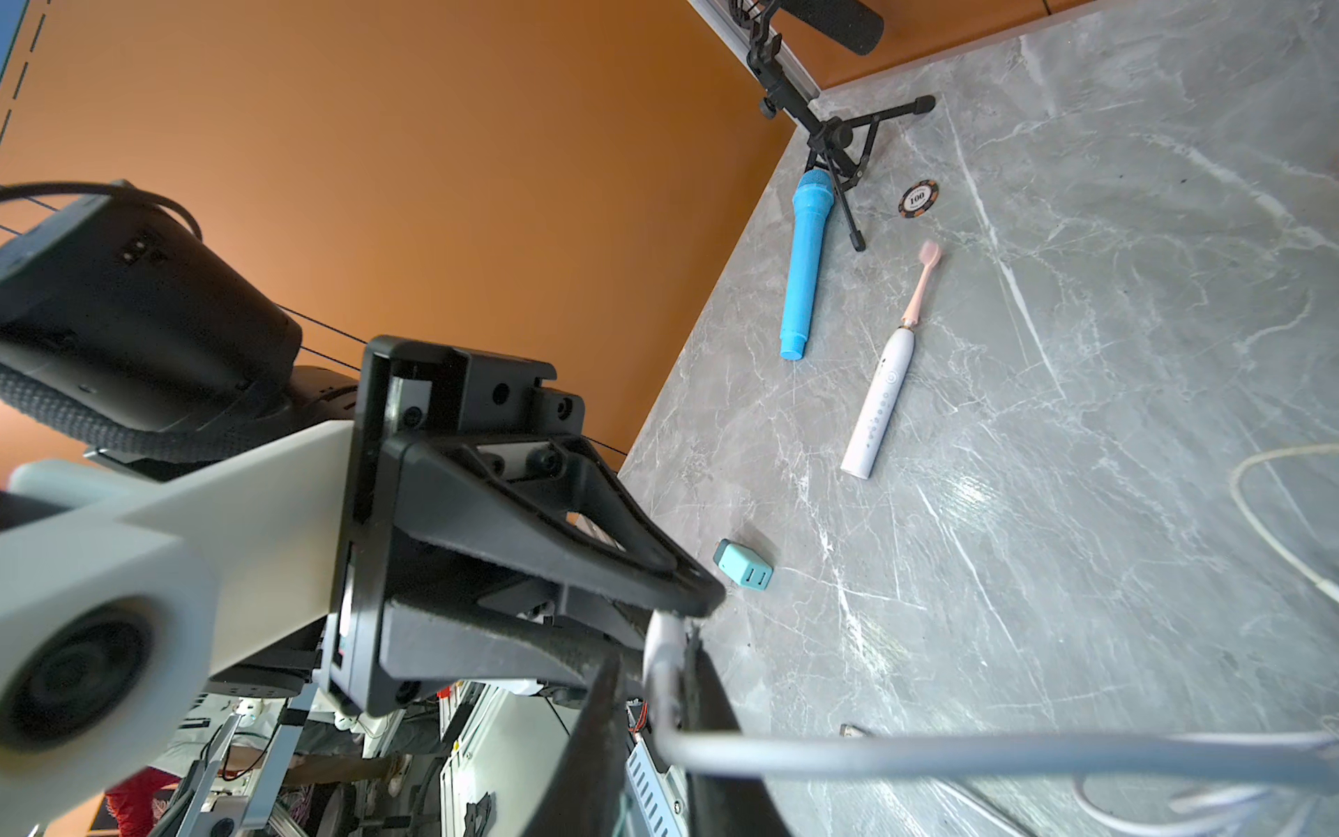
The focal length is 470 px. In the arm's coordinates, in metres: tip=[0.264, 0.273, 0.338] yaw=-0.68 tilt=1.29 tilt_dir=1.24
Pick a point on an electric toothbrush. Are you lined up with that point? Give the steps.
Electric toothbrush: pixel (880, 406)
Going straight down, the gripper lands at: (1111, 760)
Offset right in the picture ≈ -0.045 m
Offset up in the picture ≈ 0.245 m
Picture right, in the arm's axes = (cos(yaw), sin(yaw)) = (cos(-0.68), sin(-0.68)) = (0.778, -0.629)
Picture up, in the arm's axes = (-sin(yaw), cos(yaw)) = (0.629, 0.778)
Move = offset right × picture right + offset up × picture up = -0.045 × (0.778, -0.629) + 0.245 × (0.629, 0.778) = (0.119, 0.219) m
New position = tip + move = (0.264, 0.273) + (0.119, 0.219) = (0.383, 0.492) m
Length of the move = √(0.119² + 0.219²) = 0.249 m
Lined up (within 0.02 m)? 0.249 ≥ 0.02, so no
